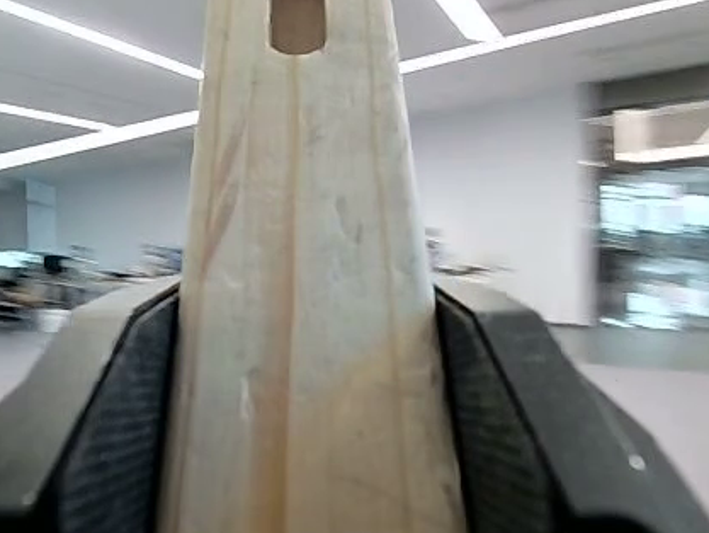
Q: Of pixel (29, 399) and pixel (294, 99), which one is farther from the camera? Answer in a sentence.
A: Between pixel (294, 99) and pixel (29, 399), the object deeper in the scene is pixel (294, 99).
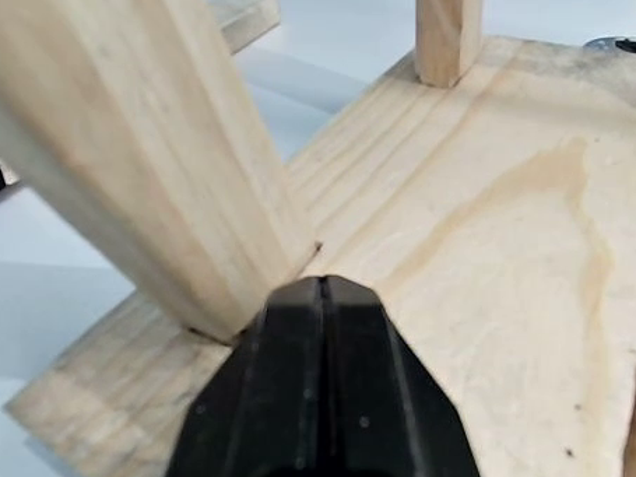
Q: Of pixel (257, 137) and the seat board at (513, 239), which one is farther from the camera? Answer in a sentence.
A: Between the seat board at (513, 239) and pixel (257, 137), the object deeper in the scene is the seat board at (513, 239).
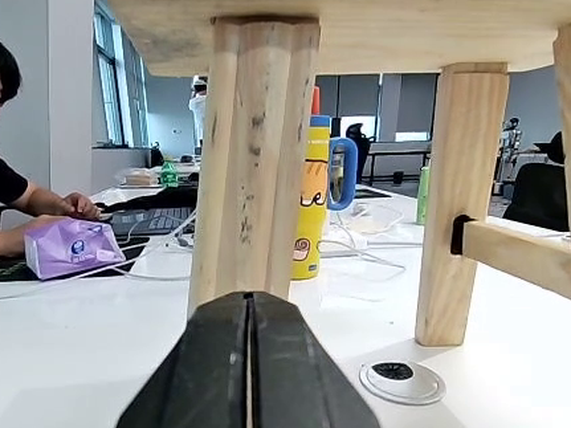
Q: Of the yellow mug at (311, 202) and pixel (463, 1), which one is farther from the camera? Answer in a sentence.
A: Between pixel (463, 1) and the yellow mug at (311, 202), the object deeper in the scene is the yellow mug at (311, 202).
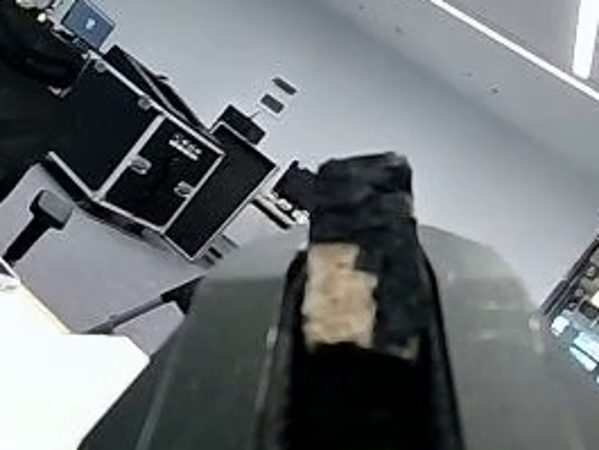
Q: Of pixel (114, 374) and pixel (263, 319), which one is farther from the camera? Answer in a sentence.
A: Between pixel (263, 319) and pixel (114, 374), the object deeper in the scene is pixel (114, 374).
